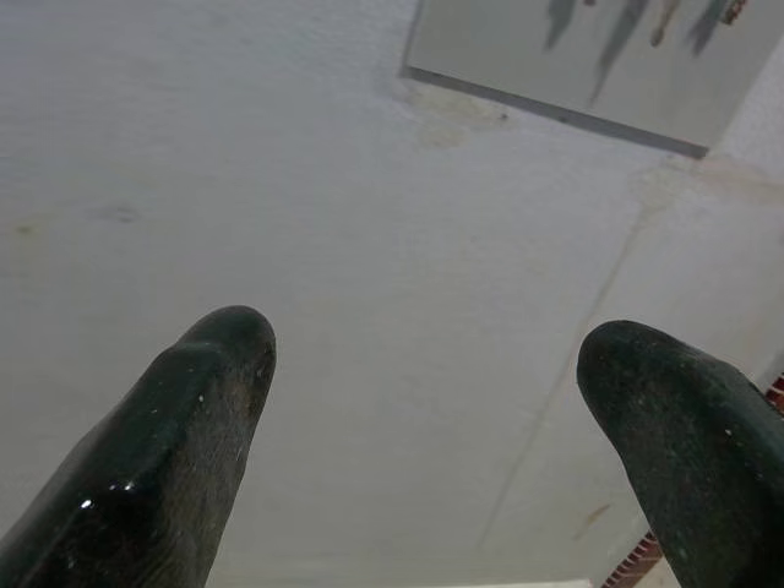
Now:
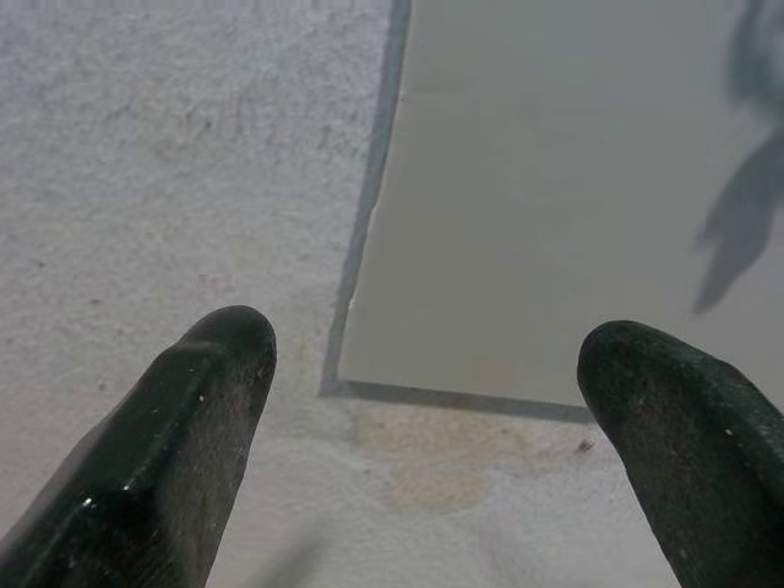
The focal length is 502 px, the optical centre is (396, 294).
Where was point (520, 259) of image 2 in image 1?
[468, 38]
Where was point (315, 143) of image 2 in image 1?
out of view
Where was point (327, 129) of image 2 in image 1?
out of view
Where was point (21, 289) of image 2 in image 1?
[285, 36]
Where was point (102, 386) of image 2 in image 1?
[304, 85]
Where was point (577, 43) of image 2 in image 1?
out of view
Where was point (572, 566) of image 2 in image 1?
[486, 209]
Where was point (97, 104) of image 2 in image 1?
out of view
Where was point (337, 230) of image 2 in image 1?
[403, 20]
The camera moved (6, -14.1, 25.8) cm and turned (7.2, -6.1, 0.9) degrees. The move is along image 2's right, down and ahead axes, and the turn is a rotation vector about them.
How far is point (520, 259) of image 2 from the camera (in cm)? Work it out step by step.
Match in image 1: (468, 38)
Lens distortion: small
Without the rotation = (468, 38) rotated by (-7.2, 6.1, -0.9) degrees = (515, 107)
Disparity in y = 107 - 259 = -152 px
Pixels from centre = 107 - 294 = -187 px
Depth = (focal length × move down - pixels from centre × move ahead) / disparity = (502 × (-14.1) - (-187) × 25.8) / (-152) = (-7078.2 - (-4824.6)) / (-152) = -2253.6 / (-152) = 14.8 cm
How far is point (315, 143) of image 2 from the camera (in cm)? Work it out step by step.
Match in image 1: out of view, so can't triangulate
Depth by eye ≈ 12.7 cm
